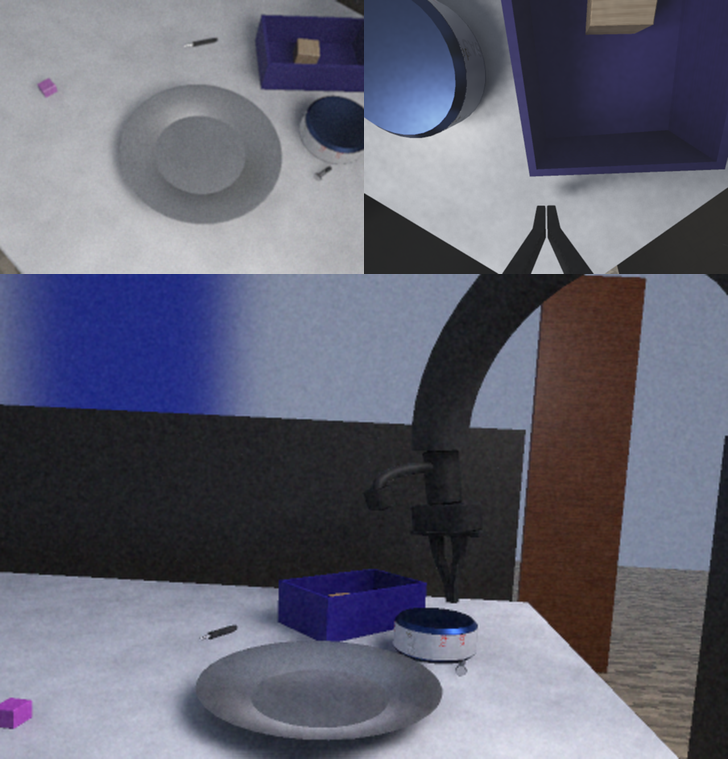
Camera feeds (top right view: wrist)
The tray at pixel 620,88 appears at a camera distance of 4.9 inches.
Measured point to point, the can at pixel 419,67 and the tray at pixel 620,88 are 4.7 inches apart.
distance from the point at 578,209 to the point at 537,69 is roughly 4.8 inches
